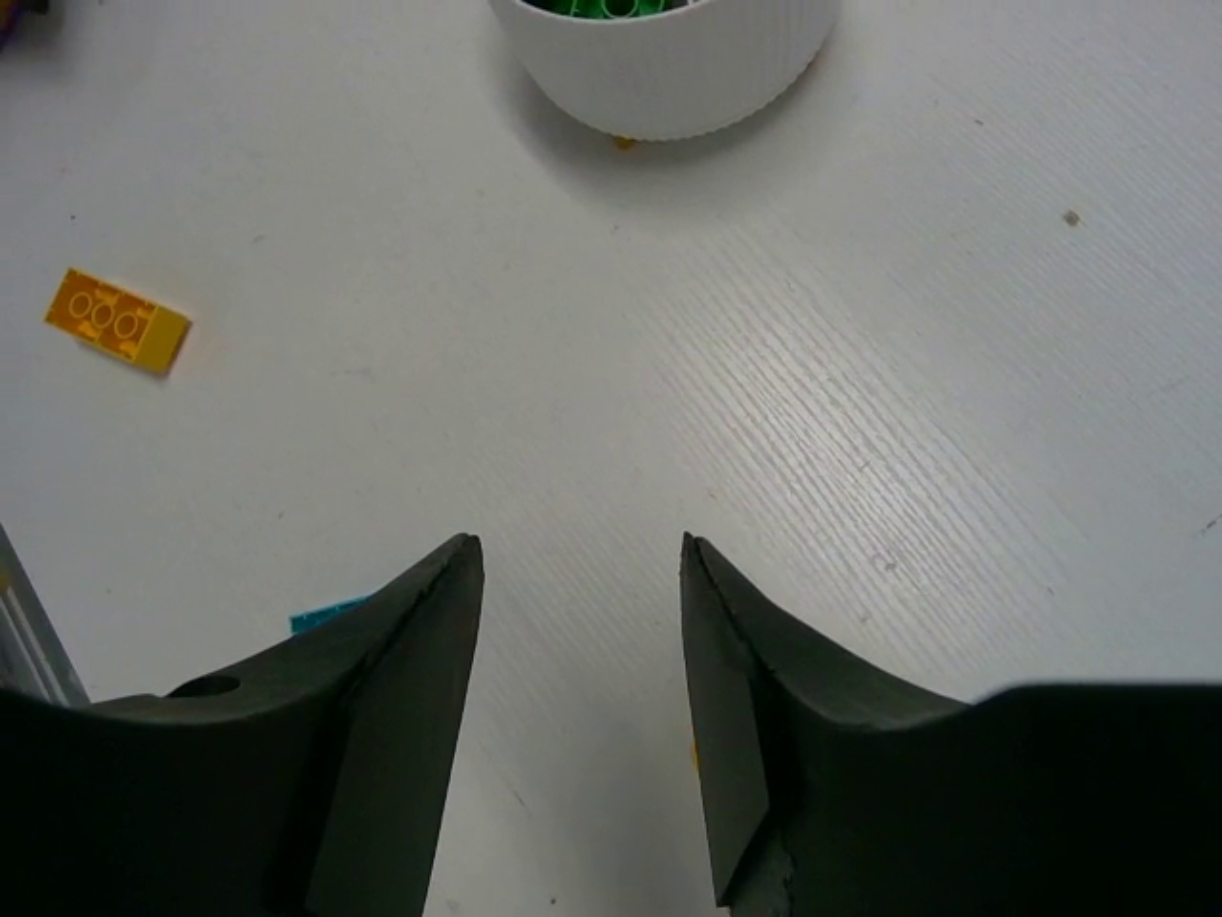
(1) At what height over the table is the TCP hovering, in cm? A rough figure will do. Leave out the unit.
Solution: 17
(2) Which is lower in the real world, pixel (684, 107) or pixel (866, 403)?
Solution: pixel (866, 403)
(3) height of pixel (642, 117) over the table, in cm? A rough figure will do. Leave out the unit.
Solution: 4
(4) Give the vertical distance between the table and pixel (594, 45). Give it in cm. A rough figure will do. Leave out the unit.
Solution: 8
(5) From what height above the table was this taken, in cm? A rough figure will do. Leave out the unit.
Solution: 31
